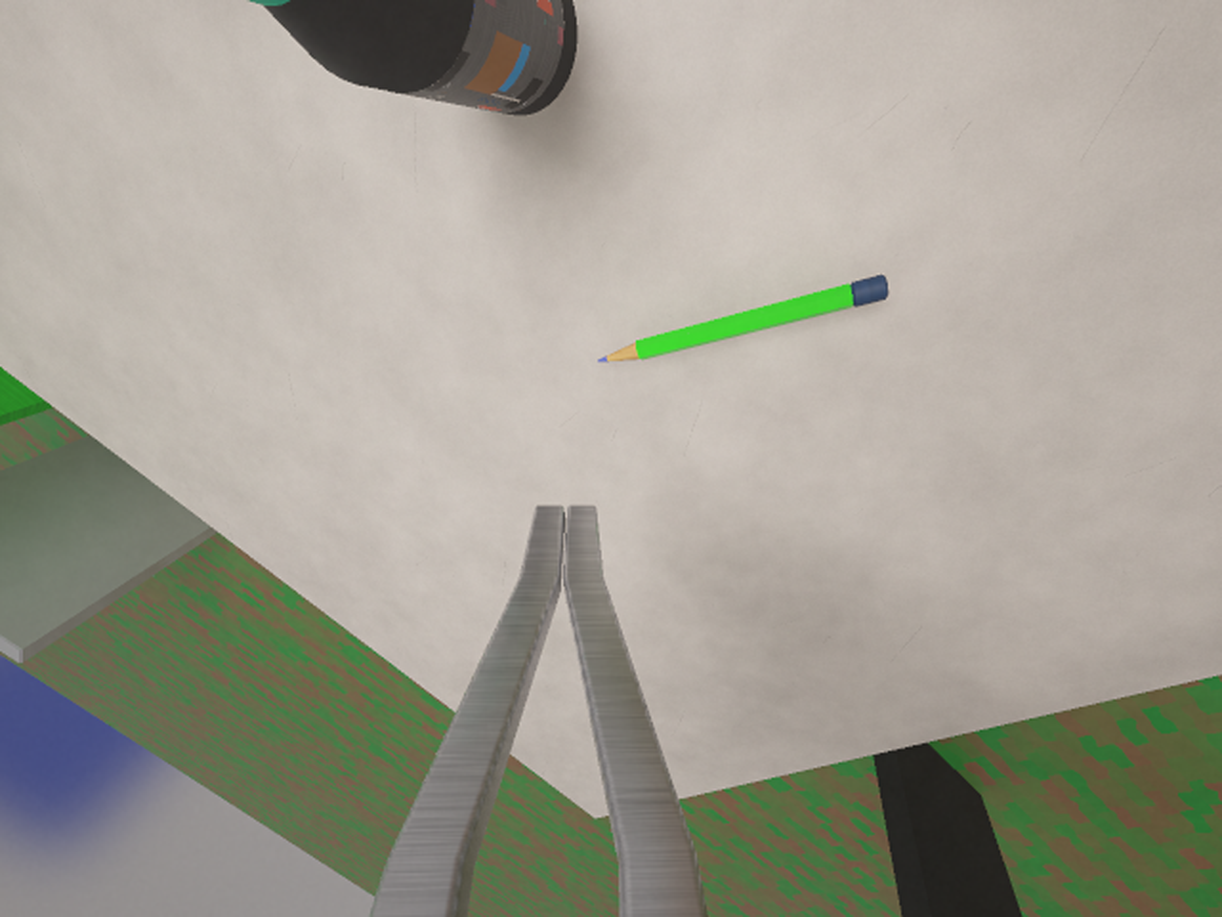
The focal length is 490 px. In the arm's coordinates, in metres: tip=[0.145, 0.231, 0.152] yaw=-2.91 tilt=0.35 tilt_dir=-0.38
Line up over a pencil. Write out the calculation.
Pencil: at (757, 319)
Going straight down, the gripper lands at: (639, 387)
Error right in the picture ≈ 0.052 m
Error up in the picture ≈ 0.041 m
Picture right, in the arm's axes = (cos(yaw), sin(yaw)) = (cos(-2.91), sin(-2.91)) = (-0.973, -0.230)
Picture up, in the arm's axes = (-sin(yaw), cos(yaw)) = (0.230, -0.973)
Move = error right · picture right + error up · picture up = 0.052 · (-0.973, -0.230) + 0.041 · (0.230, -0.973) = (-0.041, -0.052) m
Target = tip + move = (0.145, 0.231) + (-0.041, -0.052) = (0.104, 0.179) m
Length of the move = √((-0.041)² + (-0.052)²) = 0.066 m
Lined up to begin with (within 0.02 m)? 0.066 ≥ 0.02, so no
